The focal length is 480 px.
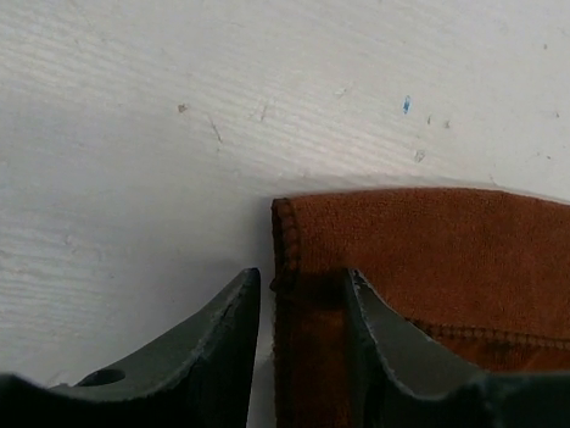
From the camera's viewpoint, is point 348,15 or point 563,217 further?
point 563,217

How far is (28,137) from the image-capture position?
0.141 metres

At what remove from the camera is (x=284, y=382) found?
162 millimetres

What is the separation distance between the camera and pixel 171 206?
0.501 feet

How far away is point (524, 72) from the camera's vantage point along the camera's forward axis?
17.7 cm

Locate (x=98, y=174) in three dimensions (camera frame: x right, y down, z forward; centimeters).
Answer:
(-5.6, -1.2, 14.7)

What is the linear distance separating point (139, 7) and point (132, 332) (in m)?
0.099

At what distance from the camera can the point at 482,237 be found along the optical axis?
0.560 ft

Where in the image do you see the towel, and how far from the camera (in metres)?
[479,256], 0.171 metres

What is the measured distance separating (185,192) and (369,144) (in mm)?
65

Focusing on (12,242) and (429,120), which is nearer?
(12,242)

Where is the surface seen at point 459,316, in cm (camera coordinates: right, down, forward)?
(6.5, 3.8, 17.1)

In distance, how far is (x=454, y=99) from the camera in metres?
0.171

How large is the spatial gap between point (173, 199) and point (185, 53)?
0.149ft

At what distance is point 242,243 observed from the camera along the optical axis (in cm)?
15.9

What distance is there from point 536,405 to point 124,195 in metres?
0.136

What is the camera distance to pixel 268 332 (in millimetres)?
167
